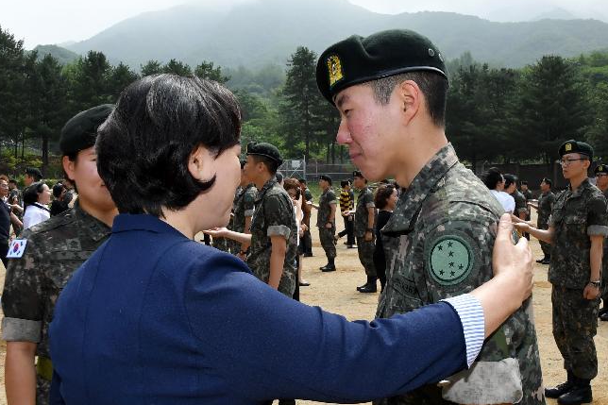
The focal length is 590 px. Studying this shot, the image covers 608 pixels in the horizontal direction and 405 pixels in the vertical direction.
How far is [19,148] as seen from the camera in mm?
61314

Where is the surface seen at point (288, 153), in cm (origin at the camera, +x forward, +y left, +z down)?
(7130, 189, -591)

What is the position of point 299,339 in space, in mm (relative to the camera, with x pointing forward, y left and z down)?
(1050, 8, 247)

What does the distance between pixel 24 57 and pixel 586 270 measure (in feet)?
195

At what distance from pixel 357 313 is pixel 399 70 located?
27.1 ft

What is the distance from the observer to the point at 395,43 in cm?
176

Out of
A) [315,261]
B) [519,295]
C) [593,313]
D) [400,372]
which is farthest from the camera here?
[315,261]

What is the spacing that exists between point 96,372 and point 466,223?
91 centimetres

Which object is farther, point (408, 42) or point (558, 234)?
point (558, 234)

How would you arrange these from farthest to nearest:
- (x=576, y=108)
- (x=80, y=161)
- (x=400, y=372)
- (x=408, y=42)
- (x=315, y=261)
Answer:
(x=576, y=108) > (x=315, y=261) > (x=80, y=161) > (x=408, y=42) > (x=400, y=372)

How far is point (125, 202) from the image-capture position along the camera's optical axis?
1.26 metres

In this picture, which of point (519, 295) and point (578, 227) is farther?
point (578, 227)

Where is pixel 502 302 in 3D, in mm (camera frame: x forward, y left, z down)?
(1255, -426, 215)

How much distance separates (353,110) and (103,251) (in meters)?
0.89

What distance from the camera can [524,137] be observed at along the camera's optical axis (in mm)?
52226

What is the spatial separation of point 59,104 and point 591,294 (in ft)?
167

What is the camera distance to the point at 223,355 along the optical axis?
1.05 metres

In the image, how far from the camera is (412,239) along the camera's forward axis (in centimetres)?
162

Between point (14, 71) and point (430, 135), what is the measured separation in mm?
57507

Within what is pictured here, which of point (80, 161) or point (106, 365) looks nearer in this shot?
point (106, 365)

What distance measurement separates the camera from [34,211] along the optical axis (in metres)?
7.81

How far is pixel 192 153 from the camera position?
1238 millimetres

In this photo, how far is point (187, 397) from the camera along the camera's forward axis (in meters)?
1.07
